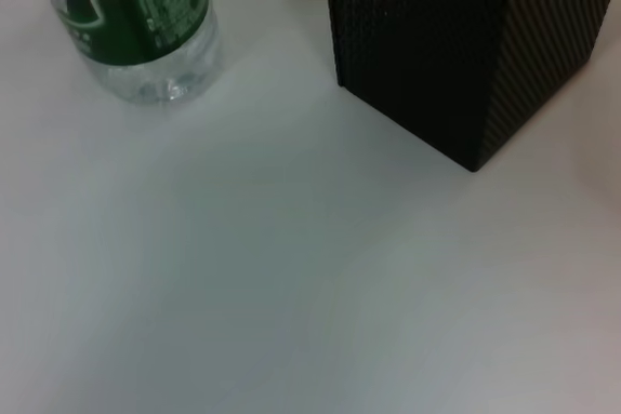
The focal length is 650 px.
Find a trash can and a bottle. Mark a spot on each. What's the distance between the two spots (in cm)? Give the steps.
Trash can: at (459, 70), depth ≈ 20.8 cm
Bottle: at (150, 51), depth ≈ 25.2 cm
Difference across the image ≈ 10.8 cm
Depth difference = 25.2 - 20.8 = 4.4 cm
Total distance = √(difference across the image² + depth difference²) = √(10.8² + 4.4²) = 11.7 cm
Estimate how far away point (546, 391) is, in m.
0.206
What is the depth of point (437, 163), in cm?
24.9
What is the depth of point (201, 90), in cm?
28.3
